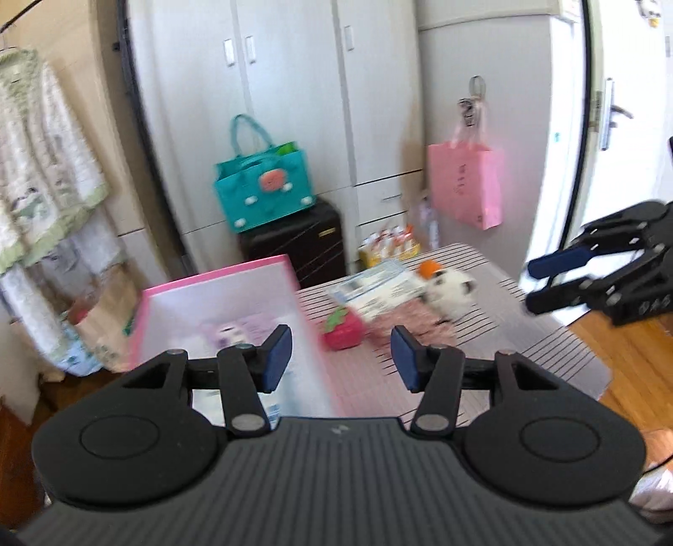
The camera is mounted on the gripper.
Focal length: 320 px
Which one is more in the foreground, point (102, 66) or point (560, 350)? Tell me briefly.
Point (560, 350) is closest.
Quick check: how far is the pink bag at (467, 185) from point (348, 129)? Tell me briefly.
About 46.9 cm, straight-line.
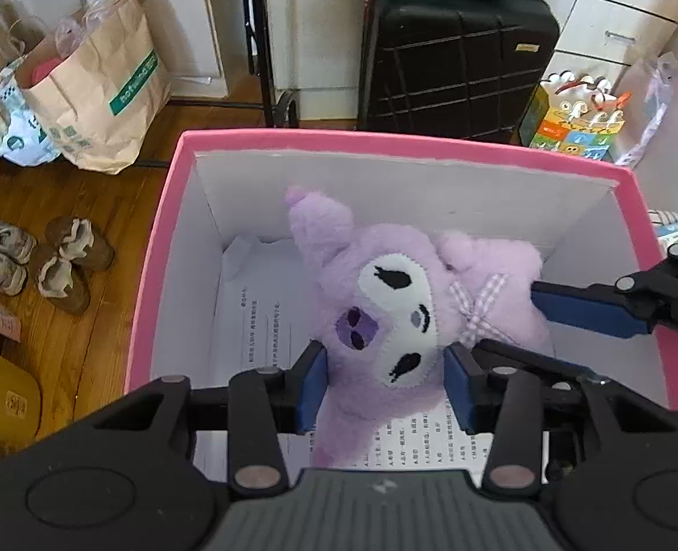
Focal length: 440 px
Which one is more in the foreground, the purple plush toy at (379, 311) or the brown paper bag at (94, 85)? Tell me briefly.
The purple plush toy is closest.
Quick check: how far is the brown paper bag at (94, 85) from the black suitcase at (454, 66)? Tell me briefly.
About 67.4 cm, straight-line.
